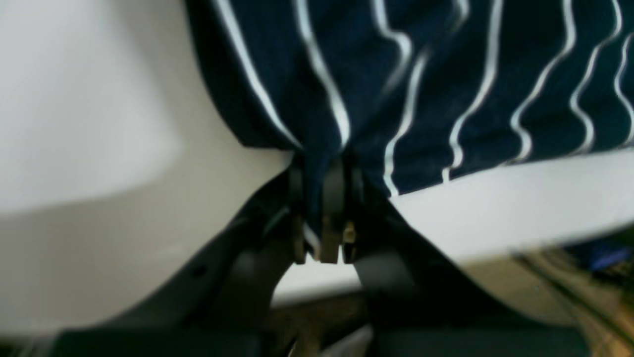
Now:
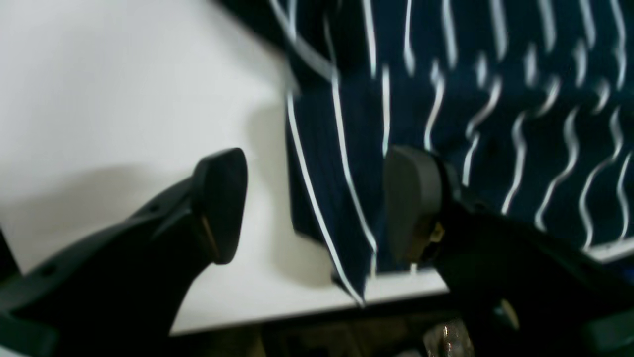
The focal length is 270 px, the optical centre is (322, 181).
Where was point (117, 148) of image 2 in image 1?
out of view
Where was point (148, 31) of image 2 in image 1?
out of view
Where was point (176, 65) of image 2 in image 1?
out of view
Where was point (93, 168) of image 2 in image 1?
out of view
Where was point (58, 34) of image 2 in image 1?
out of view
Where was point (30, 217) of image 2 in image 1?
out of view
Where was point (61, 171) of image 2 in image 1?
out of view
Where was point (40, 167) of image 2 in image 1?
out of view
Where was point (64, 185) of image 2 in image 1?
out of view
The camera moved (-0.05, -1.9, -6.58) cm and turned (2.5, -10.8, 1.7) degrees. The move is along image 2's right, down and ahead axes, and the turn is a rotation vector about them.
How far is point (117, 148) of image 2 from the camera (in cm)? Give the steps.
In image 1: out of view, so can't triangulate
Depth by eye ≈ 19.8 cm
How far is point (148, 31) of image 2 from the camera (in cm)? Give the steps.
In image 1: out of view, so can't triangulate
Depth by eye ≈ 16.9 cm
